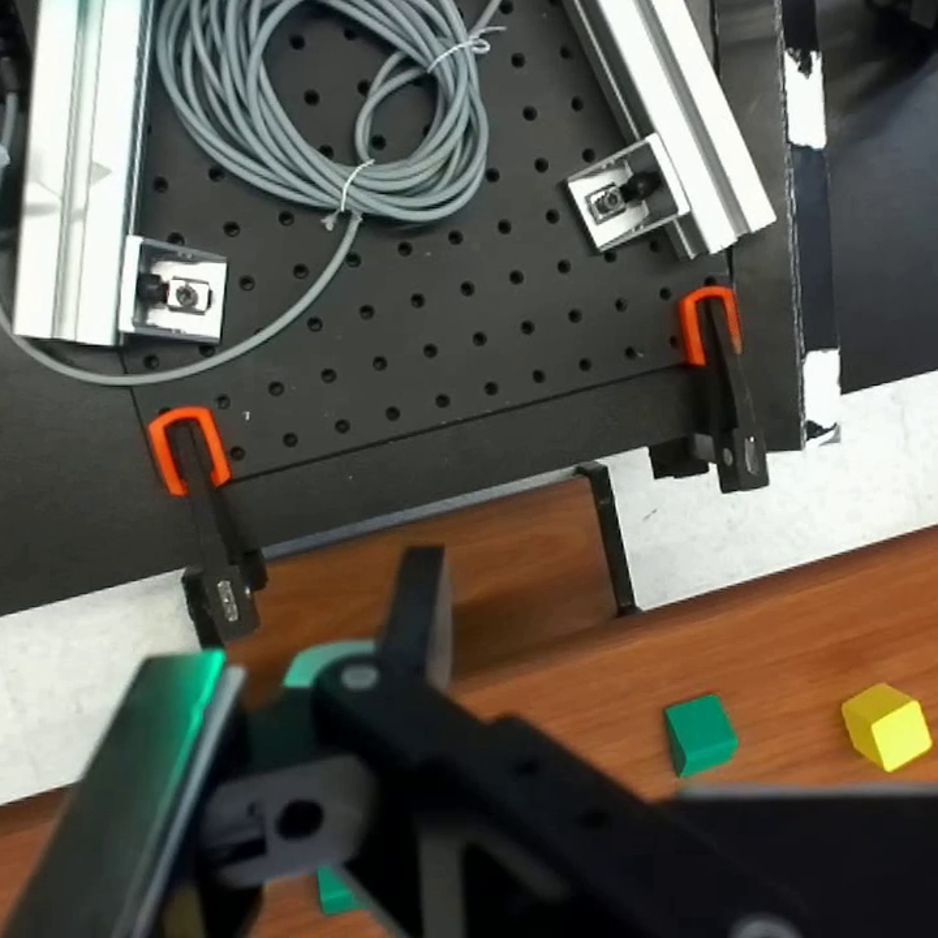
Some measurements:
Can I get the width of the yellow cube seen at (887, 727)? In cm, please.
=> ~4.2 centimeters
